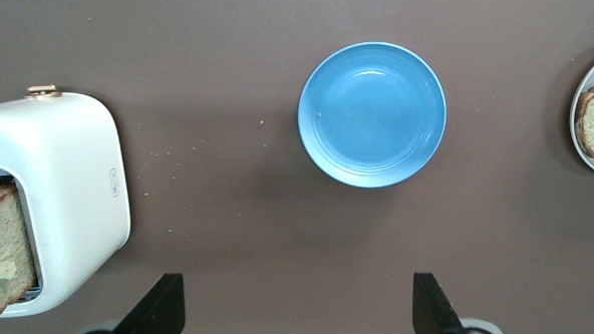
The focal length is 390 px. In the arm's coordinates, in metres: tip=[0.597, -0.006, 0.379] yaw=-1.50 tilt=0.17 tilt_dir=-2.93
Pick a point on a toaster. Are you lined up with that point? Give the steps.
Toaster: at (61, 154)
Spot straight below the gripper: (309, 111)
Error right in the picture: about -0.260 m
Error up in the picture: about -0.015 m
Picture right, in the arm's axes = (cos(yaw), sin(yaw)) = (cos(-1.50), sin(-1.50)) = (0.071, -0.997)
Picture up, in the arm's axes = (-sin(yaw), cos(yaw)) = (0.997, 0.071)
Move = error right * picture right + error up * picture up = -0.260 * (0.071, -0.997) + (-0.015) * (0.997, 0.071) = (-0.033, 0.258) m
New position = tip + move = (0.597, -0.006) + (-0.033, 0.258) = (0.564, 0.252) m
Distance to move = sqrt((-0.033)^2 + 0.258^2) = 0.260 m
Lined up (within 0.02 m)? 0.260 >= 0.02, so no
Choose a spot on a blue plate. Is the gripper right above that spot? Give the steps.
Blue plate: at (373, 100)
Spot straight below the gripper: (309, 111)
Error right in the picture: about 0.088 m
Error up in the picture: about 0.011 m
Picture right, in the arm's axes = (cos(yaw), sin(yaw)) = (cos(-1.50), sin(-1.50)) = (0.071, -0.997)
Picture up, in the arm's axes = (-sin(yaw), cos(yaw)) = (0.997, 0.071)
Move = error right * picture right + error up * picture up = 0.088 * (0.071, -0.997) + 0.011 * (0.997, 0.071) = (0.017, -0.087) m
New position = tip + move = (0.597, -0.006) + (0.017, -0.087) = (0.614, -0.093) m
Distance to move = sqrt(0.017^2 + (-0.087)^2) = 0.089 m
Lined up (within 0.02 m)? 0.089 >= 0.02, so no
